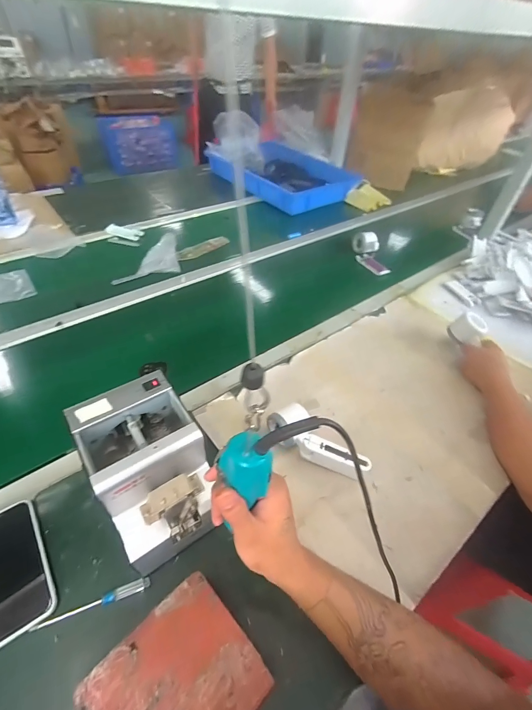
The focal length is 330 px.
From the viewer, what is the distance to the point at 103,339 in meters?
1.190

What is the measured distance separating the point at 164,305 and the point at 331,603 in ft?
3.256

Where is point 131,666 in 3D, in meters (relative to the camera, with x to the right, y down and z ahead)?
(-0.131, 0.304, 0.324)

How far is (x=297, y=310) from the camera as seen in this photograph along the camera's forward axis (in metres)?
2.033

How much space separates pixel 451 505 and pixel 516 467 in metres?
0.132

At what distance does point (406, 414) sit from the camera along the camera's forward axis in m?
0.592

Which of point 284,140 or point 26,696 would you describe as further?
point 284,140

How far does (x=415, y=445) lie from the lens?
1.839 feet

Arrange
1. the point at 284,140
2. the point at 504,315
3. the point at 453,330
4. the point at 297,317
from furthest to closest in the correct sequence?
the point at 297,317 → the point at 284,140 → the point at 504,315 → the point at 453,330

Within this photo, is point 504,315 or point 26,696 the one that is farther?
point 504,315

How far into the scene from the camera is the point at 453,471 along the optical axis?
52.7 centimetres

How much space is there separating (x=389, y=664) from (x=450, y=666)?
61mm

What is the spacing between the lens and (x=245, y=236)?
1.234m

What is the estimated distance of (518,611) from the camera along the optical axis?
904mm

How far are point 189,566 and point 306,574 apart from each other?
0.578 feet

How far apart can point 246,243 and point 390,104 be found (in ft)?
2.778

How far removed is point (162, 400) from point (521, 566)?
746 millimetres

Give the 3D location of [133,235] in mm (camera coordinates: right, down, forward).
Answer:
(-402, -363, 1008)

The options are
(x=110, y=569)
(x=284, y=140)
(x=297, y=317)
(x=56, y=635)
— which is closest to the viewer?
(x=56, y=635)

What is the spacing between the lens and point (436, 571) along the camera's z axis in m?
0.439

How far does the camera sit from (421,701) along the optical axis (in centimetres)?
31.2

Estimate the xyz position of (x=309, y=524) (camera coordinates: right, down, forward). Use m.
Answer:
(0.062, 0.241, 0.470)

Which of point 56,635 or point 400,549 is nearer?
point 56,635
